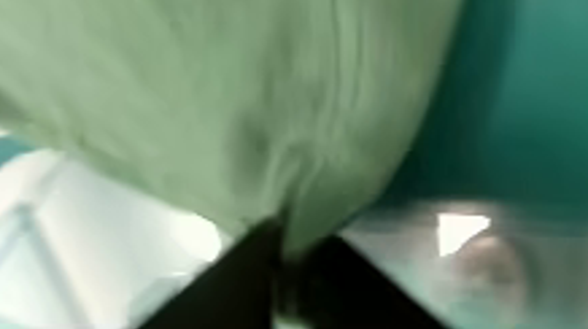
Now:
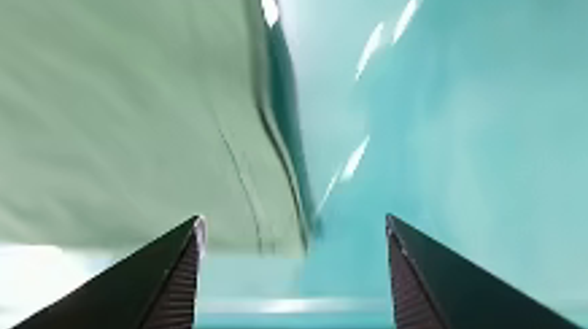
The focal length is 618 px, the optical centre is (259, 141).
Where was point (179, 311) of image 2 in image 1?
on the gripper
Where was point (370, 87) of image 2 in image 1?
out of view
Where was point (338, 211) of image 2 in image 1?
out of view
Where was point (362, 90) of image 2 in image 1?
out of view
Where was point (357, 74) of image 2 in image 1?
out of view
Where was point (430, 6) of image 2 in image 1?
out of view
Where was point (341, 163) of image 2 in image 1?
out of view
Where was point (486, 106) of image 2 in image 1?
out of view
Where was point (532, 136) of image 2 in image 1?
out of view
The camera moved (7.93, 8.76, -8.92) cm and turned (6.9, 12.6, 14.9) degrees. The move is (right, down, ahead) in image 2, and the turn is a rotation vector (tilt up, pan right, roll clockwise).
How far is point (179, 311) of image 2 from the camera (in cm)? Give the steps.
In image 1: it moves with the camera, so can't triangulate
Depth: about 14.5 cm
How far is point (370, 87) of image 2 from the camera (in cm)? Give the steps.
In image 1: out of view, so can't triangulate
Depth: about 24.6 cm
